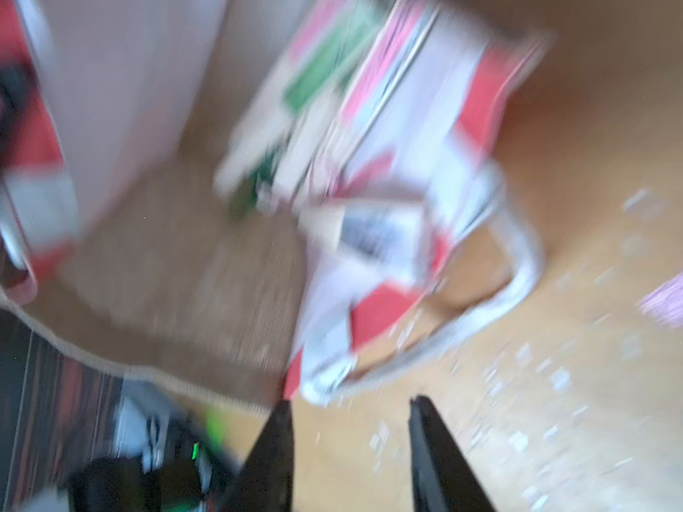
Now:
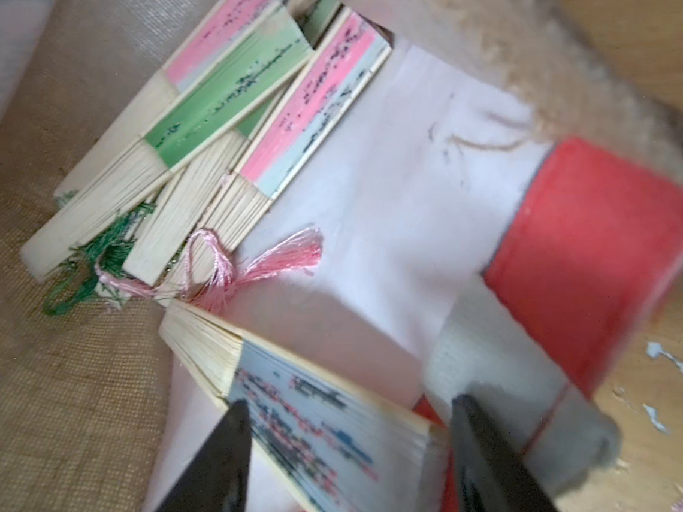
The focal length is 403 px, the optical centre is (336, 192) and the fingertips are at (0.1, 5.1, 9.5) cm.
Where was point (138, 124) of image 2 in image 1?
[272, 91]
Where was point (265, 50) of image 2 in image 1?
[352, 27]
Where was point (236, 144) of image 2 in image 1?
[336, 96]
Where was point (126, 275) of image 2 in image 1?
[274, 194]
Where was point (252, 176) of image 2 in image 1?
[348, 117]
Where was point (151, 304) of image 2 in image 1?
[289, 212]
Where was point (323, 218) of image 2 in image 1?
[395, 137]
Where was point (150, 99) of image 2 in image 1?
[278, 74]
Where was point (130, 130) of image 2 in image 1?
[268, 95]
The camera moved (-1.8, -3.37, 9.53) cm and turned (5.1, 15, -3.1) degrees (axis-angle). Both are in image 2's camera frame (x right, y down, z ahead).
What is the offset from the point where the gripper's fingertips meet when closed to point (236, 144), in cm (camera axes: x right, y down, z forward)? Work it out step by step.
In image 1: (336, 96)
Lens distortion: small, but non-square pixels can throw off triangulation
Depth by eye: about 22.3 cm
Right of the camera: about -5.6 cm
Down from the camera: about -2.5 cm
From the fingertips = (right, down, depth) - fingertips = (-5.6, -2.5, 22.3) - (0.1, 5.1, 9.5) = (-5.7, -7.6, 12.8) cm
Between the fingers? no
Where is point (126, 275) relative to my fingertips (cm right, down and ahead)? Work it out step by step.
In image 1: (274, 194)
Lens distortion: small, but non-square pixels can throw off triangulation
Depth by eye: about 25.3 cm
Right of the camera: about -13.2 cm
Down from the camera: about 4.9 cm
From the fingertips = (right, down, depth) - fingertips = (-13.2, 4.9, 25.3) - (0.1, 5.1, 9.5) = (-13.3, -0.2, 15.8) cm
Between the fingers? no
